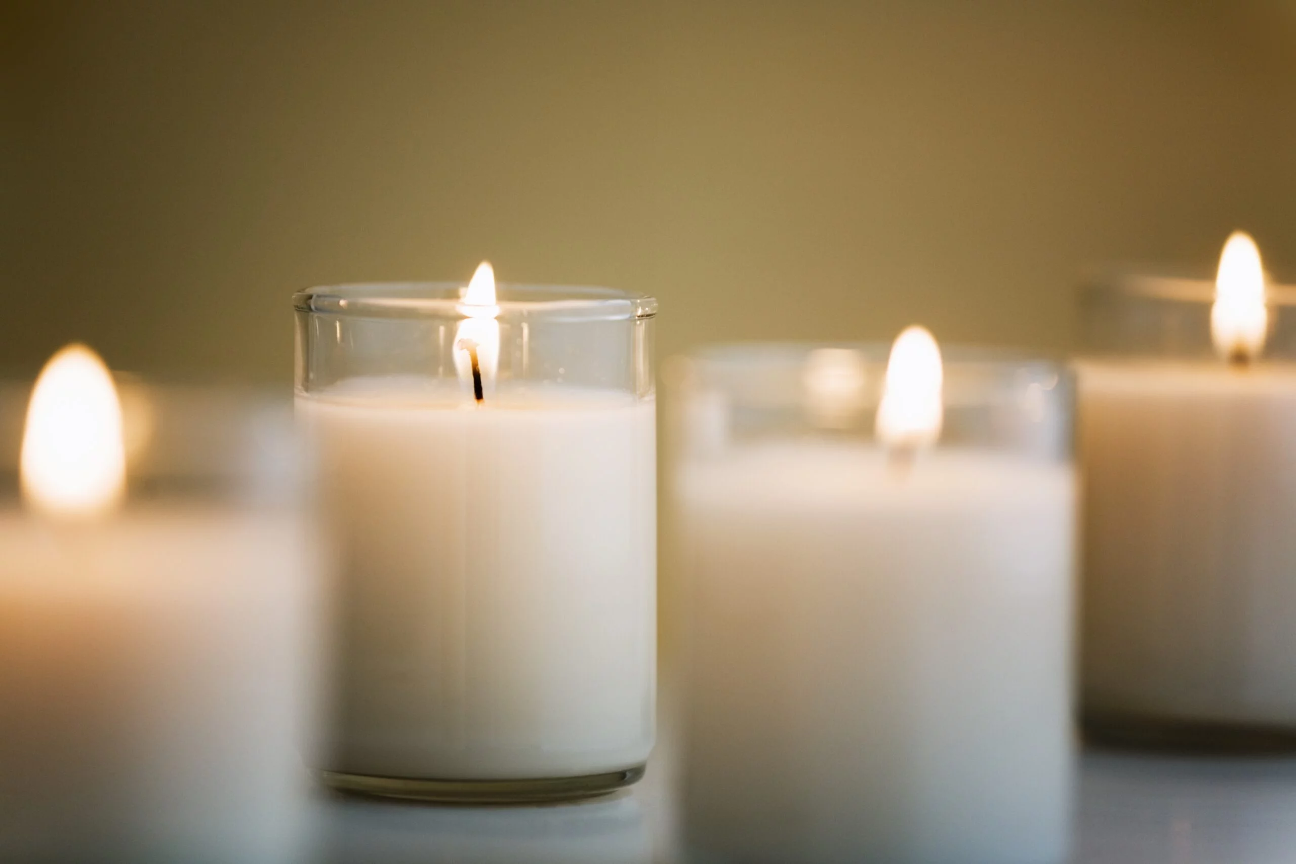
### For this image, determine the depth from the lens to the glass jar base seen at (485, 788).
35.3 centimeters

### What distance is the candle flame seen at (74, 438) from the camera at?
31.8 centimeters

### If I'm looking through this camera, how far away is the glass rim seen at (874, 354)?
33.5 centimeters

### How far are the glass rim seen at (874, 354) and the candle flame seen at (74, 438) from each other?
11.1 centimeters

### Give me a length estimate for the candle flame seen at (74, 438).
2.3 centimeters

